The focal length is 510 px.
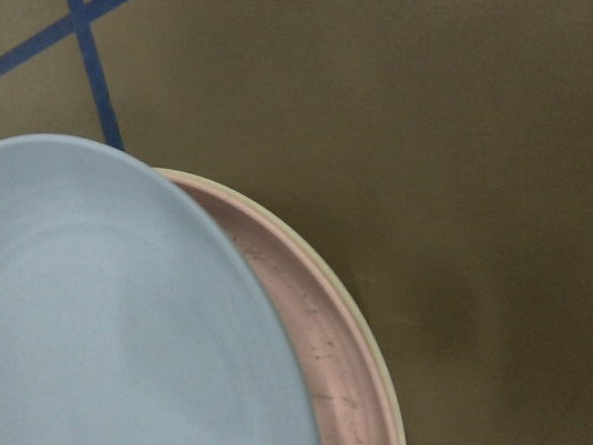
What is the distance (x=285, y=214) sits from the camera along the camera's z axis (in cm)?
22.2

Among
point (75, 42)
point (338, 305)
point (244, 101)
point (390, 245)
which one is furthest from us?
point (75, 42)

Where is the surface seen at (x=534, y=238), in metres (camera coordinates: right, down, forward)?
(0.086, 0.006, 0.189)

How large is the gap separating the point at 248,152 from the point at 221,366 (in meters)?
0.095

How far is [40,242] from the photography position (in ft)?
0.652

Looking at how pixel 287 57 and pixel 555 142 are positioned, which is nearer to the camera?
pixel 555 142

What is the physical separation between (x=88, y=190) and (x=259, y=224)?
6.5 centimetres

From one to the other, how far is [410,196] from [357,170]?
0.024 metres

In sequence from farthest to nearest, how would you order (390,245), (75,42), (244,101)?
1. (75,42)
2. (244,101)
3. (390,245)

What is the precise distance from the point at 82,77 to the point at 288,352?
18.3 centimetres

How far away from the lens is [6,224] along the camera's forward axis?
0.199 metres

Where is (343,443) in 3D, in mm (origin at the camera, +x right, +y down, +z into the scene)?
(18, 84, 197)

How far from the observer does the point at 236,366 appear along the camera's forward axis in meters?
0.180

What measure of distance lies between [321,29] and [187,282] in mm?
117

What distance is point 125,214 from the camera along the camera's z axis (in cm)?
18.7

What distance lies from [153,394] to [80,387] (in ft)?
0.107

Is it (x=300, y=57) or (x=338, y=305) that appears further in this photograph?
(x=300, y=57)

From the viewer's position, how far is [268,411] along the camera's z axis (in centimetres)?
17.6

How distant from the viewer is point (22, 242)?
0.201m

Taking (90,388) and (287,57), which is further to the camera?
(287,57)

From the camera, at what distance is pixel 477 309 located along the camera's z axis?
197mm

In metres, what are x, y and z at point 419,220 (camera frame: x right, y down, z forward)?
(0.048, -0.001, 0.202)

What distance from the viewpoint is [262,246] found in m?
0.201
